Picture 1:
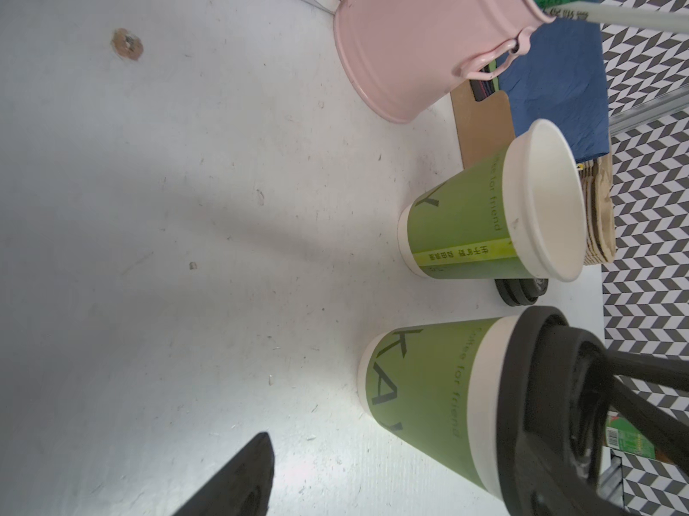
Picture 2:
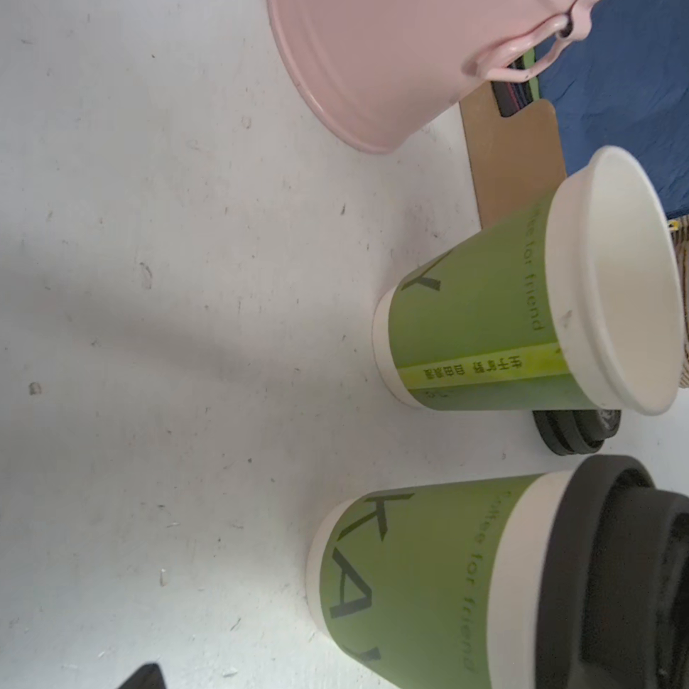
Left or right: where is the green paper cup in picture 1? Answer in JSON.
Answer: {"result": "right"}
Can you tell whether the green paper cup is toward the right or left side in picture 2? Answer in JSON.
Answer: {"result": "right"}
